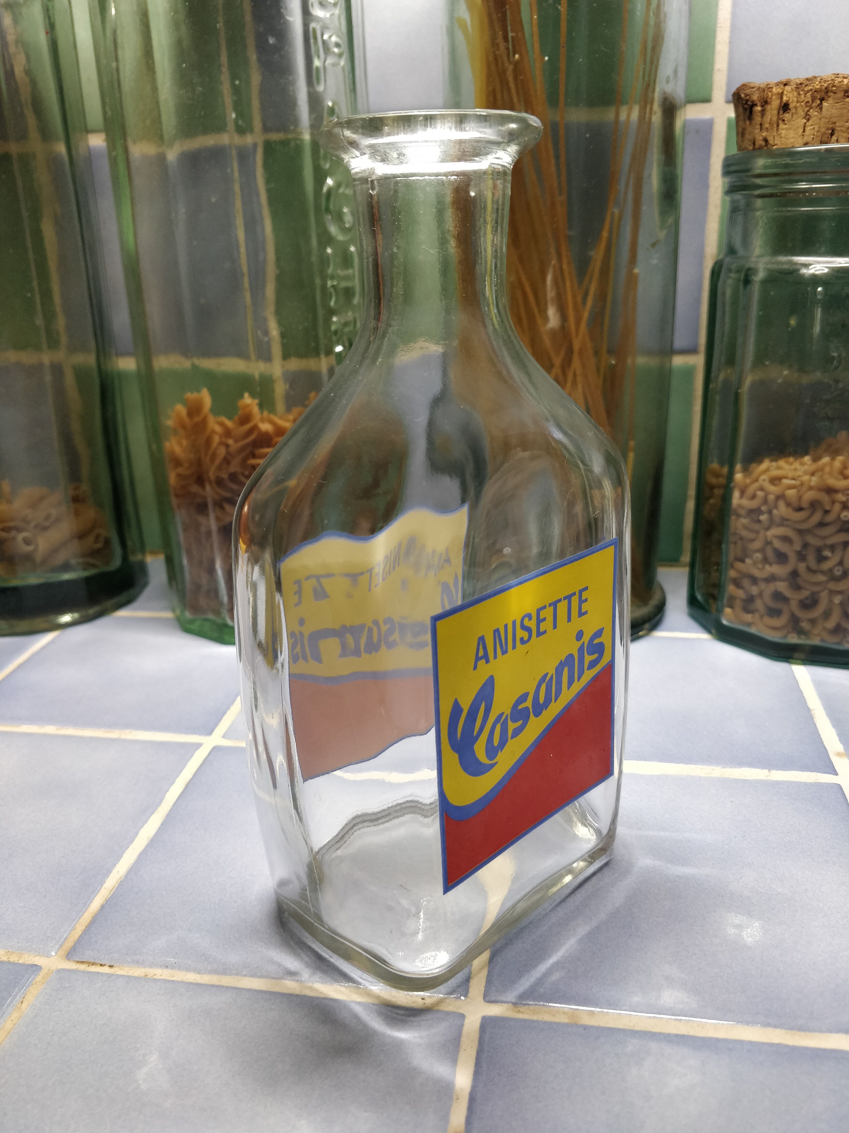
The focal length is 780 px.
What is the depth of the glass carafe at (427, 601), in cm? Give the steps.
Edges: (433, 110), (427, 988)
Physical span ≈ 23.5 cm
Span in the image = √((433 − 427)² + (988 − 110)²) = 878 px
Depth = focal length × physical span ÷ span in the image = 780 × 23.5 ÷ 878 = 20.9 cm
